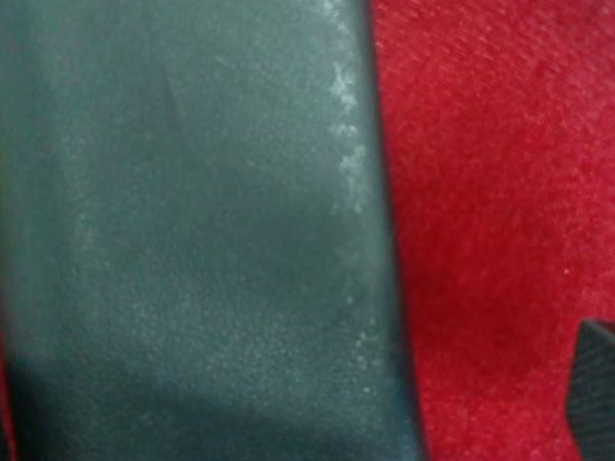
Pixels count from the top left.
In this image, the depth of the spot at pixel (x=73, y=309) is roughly 0.114 m.
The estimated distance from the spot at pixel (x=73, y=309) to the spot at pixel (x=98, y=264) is 0.008 m.
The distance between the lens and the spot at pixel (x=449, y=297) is 0.146 m.
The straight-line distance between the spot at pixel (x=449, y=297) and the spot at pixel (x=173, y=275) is 0.062 m.
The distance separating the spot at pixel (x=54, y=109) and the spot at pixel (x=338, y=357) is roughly 0.063 m.
